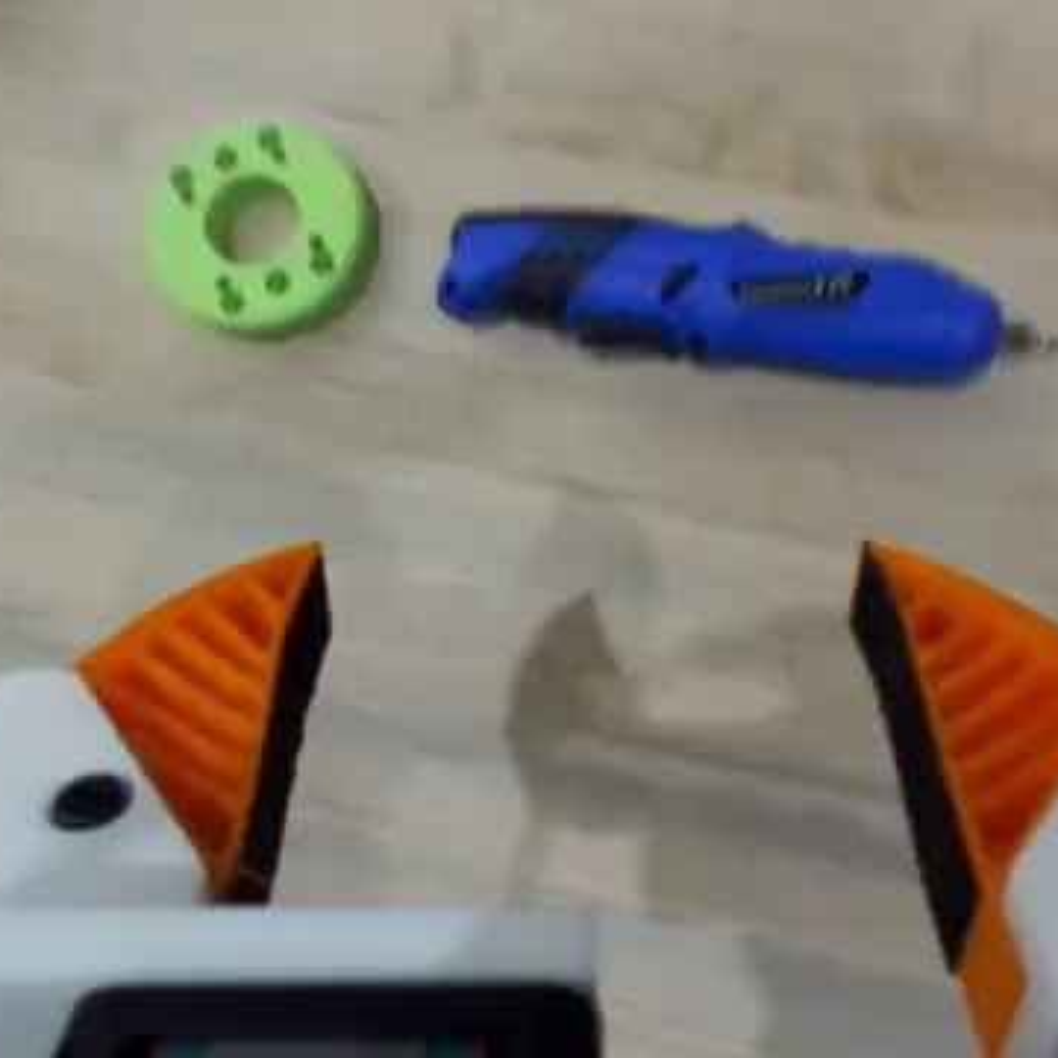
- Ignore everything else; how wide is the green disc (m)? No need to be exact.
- 0.09 metres.
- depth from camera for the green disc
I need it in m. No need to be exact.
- 0.42 metres.
